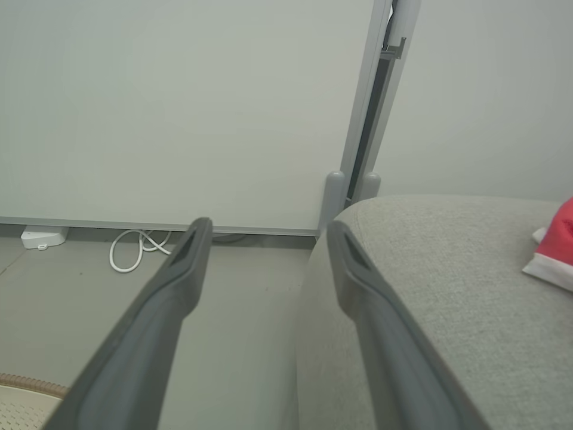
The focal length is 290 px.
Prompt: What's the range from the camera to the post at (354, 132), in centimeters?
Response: Roughly 59.6 cm.

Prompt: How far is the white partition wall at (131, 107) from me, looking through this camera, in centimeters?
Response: Roughly 53.9 cm.

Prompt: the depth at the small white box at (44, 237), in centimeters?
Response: Roughly 68.9 cm.

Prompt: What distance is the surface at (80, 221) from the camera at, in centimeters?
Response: Roughly 67.5 cm.

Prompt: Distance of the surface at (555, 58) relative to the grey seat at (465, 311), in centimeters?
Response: Roughly 61.0 cm.

